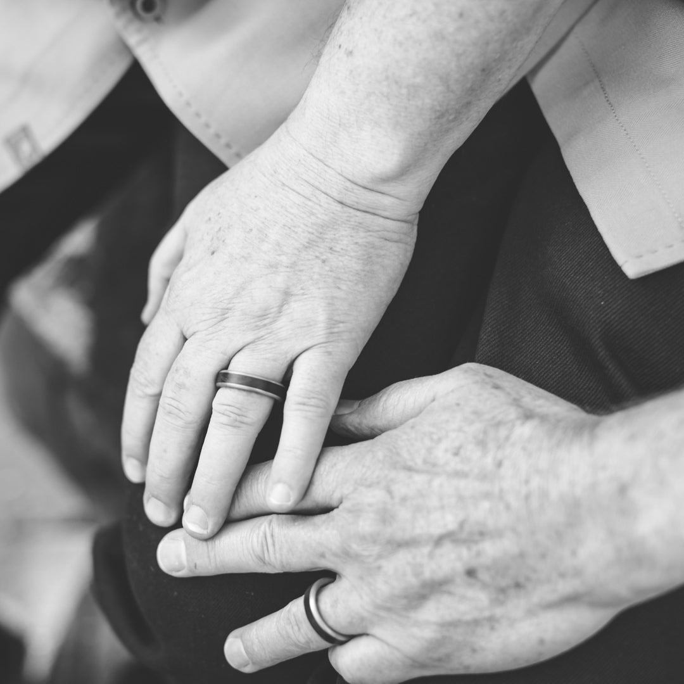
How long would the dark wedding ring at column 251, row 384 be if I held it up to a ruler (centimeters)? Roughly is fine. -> 2
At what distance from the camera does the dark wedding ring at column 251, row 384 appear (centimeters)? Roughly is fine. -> 33
